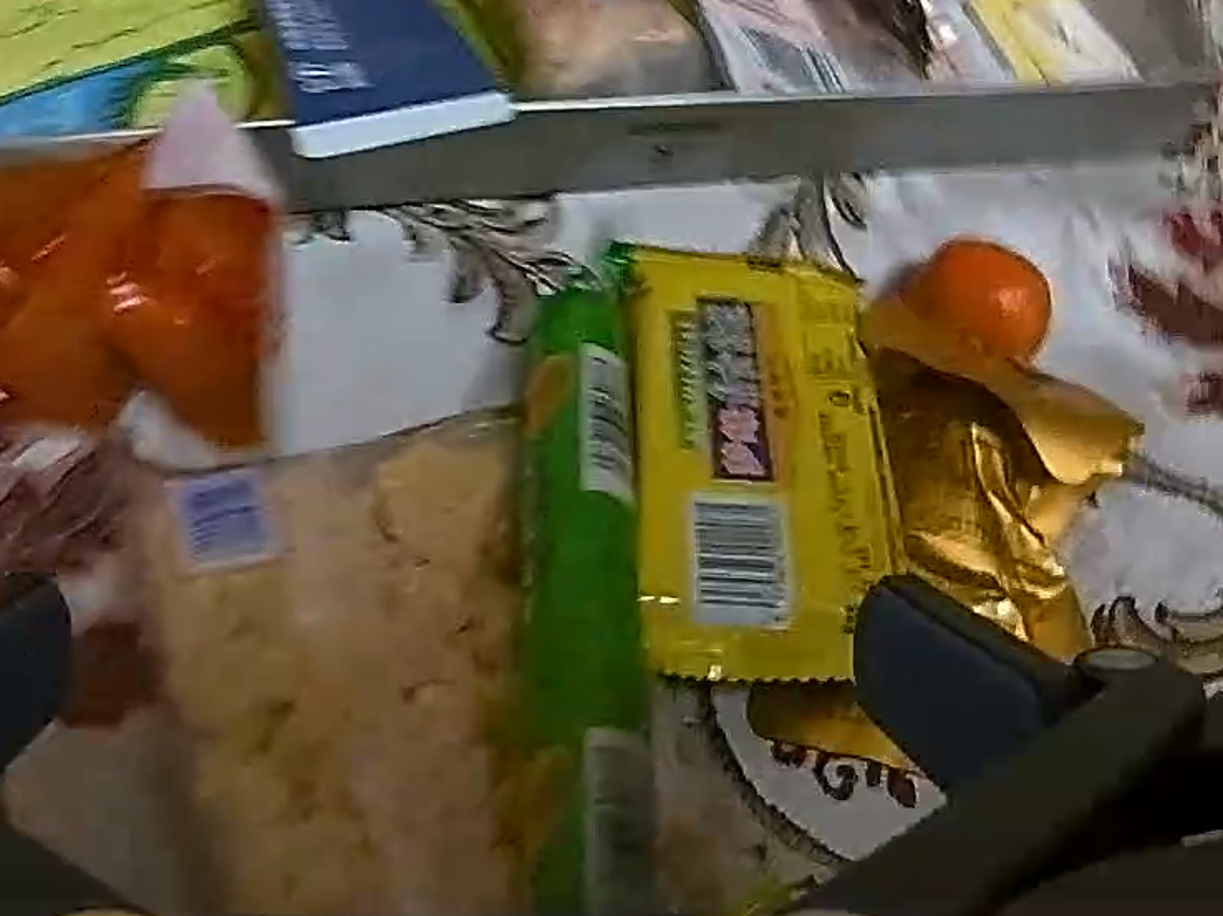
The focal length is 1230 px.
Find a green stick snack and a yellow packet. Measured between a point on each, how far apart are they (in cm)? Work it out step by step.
Green stick snack: pixel (589, 794), depth ≈ 15.0 cm
Yellow packet: pixel (764, 472), depth ≈ 21.4 cm
Difference in the image plane ≈ 5.0 cm
Depth difference = 21.4 - 15.0 = 6.4 cm
Straight-line distance = √(difference in the image plane² + depth difference²) = √(5.0² + 6.4²) = 8.1 cm
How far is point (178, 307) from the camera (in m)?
0.213
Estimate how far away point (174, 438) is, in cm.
21.9
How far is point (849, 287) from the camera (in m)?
0.258
